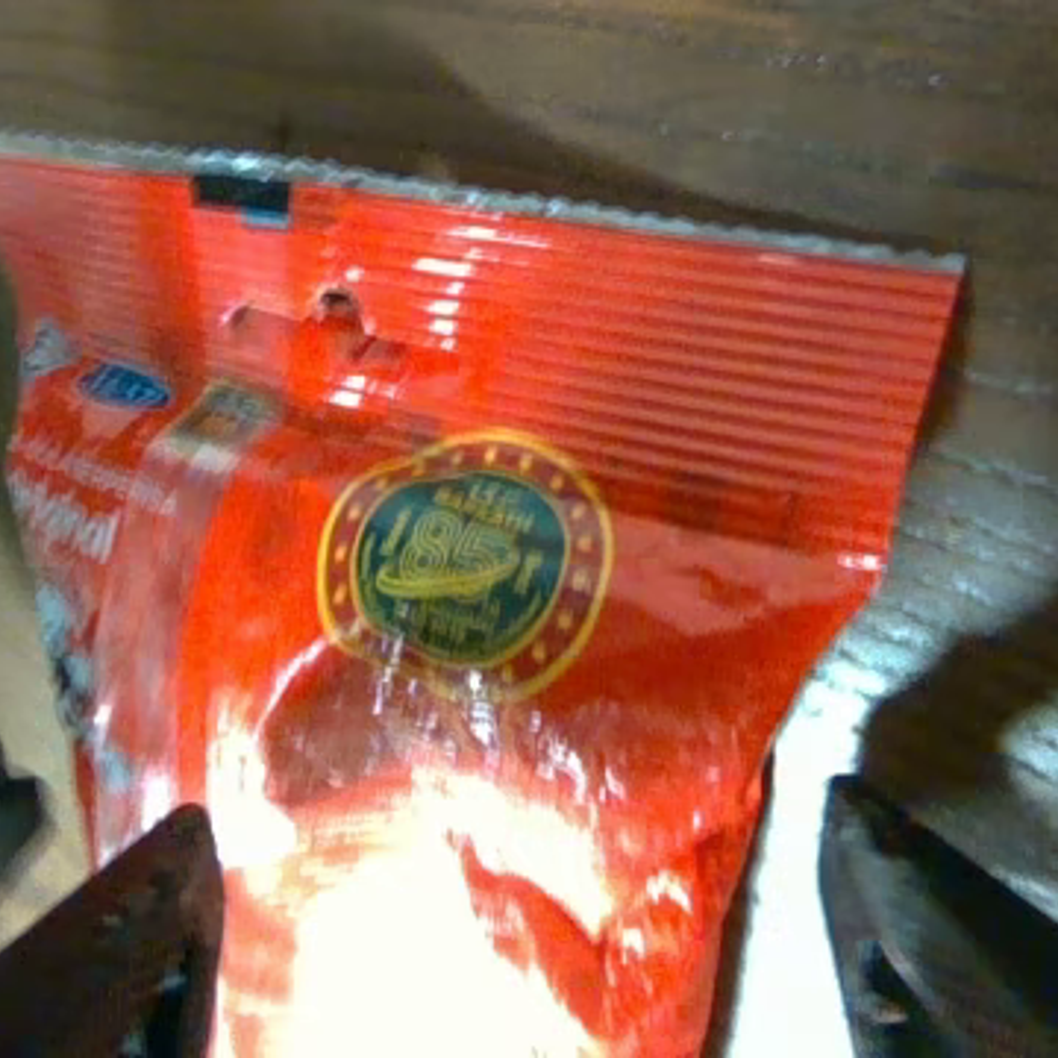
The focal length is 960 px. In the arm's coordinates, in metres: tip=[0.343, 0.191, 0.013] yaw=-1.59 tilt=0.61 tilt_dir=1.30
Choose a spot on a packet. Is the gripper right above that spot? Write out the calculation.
Packet: at (462, 442)
Spot straight below the gripper: (518, 853)
Gap right in the image ≈ -0.013 m
Gap up in the image ≈ 0.040 m
Image right, in the arm's axes = (cos(yaw), sin(yaw)) = (cos(-1.59), sin(-1.59)) = (-0.019, -1.000)
Image up, in the arm's axes = (-sin(yaw), cos(yaw)) = (1.000, -0.019)
Move = gap right × image right + gap up × image up = -0.013 × (-0.019, -1.000) + 0.040 × (1.000, -0.019) = (0.040, 0.012) m
Goal = tip + move = (0.343, 0.191) + (0.040, 0.012) = (0.383, 0.203) m
Distance to move = √(0.040² + 0.012²) = 0.042 m
Lined up (within 0.02 m)? 0.042 ≥ 0.02, so no
